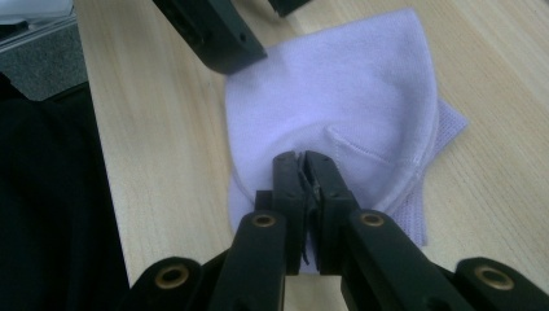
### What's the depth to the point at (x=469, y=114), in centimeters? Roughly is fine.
13 cm

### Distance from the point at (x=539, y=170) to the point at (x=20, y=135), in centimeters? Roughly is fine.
32 cm

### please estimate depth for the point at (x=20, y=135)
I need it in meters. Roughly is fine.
0.22 m

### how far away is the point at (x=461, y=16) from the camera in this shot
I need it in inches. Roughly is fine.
6 in

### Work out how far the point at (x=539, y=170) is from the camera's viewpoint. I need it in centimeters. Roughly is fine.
11 cm

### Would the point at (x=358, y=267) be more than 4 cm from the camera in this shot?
Yes

